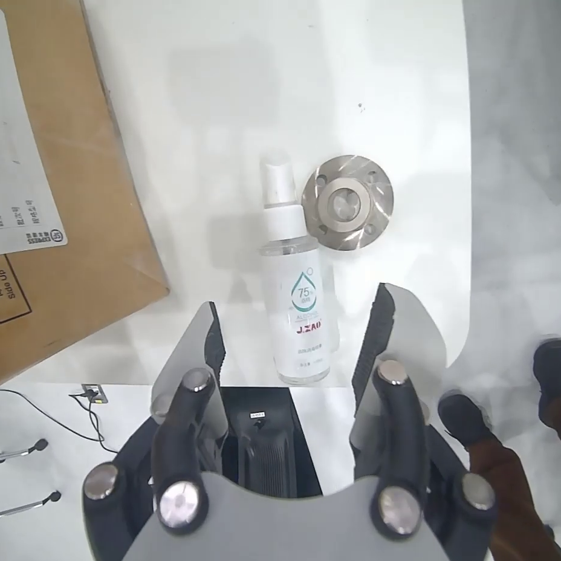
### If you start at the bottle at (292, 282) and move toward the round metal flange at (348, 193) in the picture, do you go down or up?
up

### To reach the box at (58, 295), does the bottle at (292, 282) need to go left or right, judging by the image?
left

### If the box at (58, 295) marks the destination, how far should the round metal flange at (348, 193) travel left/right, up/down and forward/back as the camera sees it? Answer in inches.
left: 6 inches; down: 2 inches; back: 1 inch

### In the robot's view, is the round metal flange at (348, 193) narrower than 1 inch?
no

